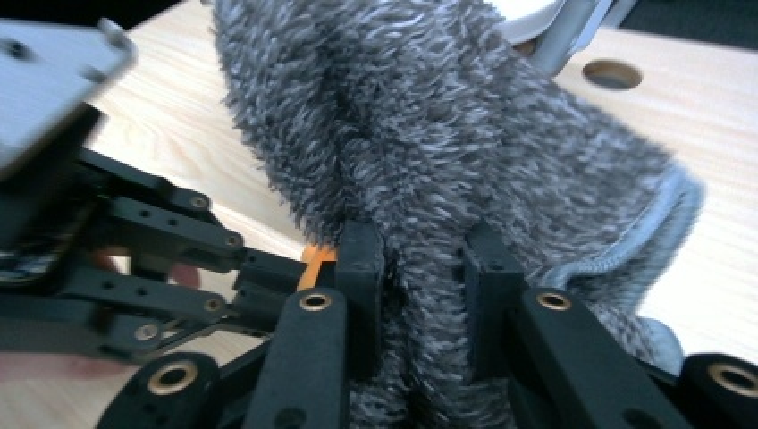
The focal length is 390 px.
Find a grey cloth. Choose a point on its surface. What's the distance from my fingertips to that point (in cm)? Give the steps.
Where the fingertips would meet: at (409, 237), depth ≈ 11.2 cm
Grey cloth: at (429, 115), depth ≈ 8.6 cm
Ahead = object depth − fingertip depth = 8.6 − 11.2 = -2.6 cm
Right of the fingertips ≈ 0.3 cm
Down from the fingertips ≈ -2.8 cm
Distance = √(ahead² + right² + down²) = √((-2.6)² + 0.3² + (-2.8)²) = 3.8 cm
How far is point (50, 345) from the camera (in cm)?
11.7
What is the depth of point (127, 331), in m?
0.125
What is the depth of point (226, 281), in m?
0.253
